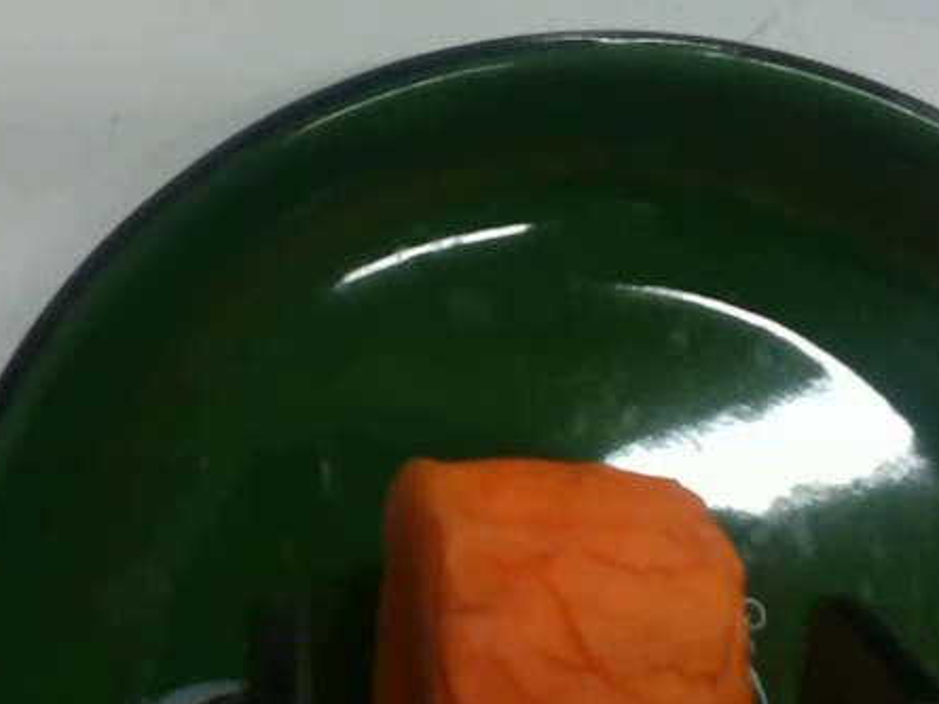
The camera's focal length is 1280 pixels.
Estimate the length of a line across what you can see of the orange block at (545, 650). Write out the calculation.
Physical size ≈ 5.8 cm
Endpoints: (377, 650), (749, 650)
Size in pixels = 749 - 377 = 372 px
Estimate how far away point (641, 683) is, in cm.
17.2
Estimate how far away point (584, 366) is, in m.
0.234
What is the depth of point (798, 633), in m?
0.218
